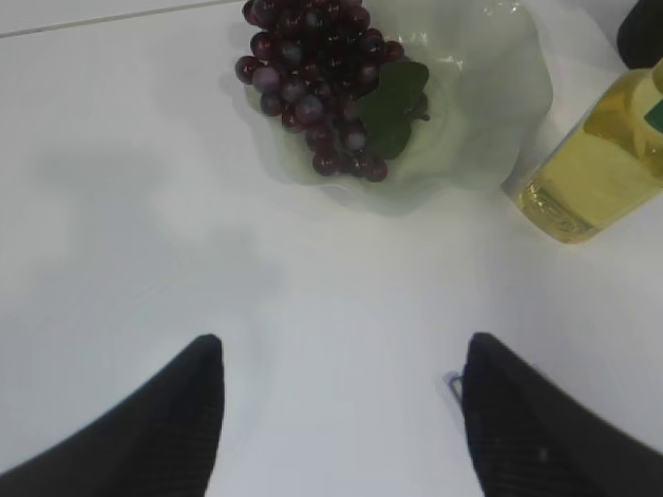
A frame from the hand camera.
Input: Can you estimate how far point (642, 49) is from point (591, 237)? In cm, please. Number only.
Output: 16.4
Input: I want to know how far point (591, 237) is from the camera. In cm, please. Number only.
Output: 37.6
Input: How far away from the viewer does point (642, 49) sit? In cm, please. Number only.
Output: 40.9
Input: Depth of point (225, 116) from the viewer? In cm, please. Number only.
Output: 42.8
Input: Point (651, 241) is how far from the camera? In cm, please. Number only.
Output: 38.8
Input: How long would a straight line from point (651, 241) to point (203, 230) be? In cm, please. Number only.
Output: 33.7
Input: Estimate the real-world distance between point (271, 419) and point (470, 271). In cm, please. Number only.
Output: 17.7
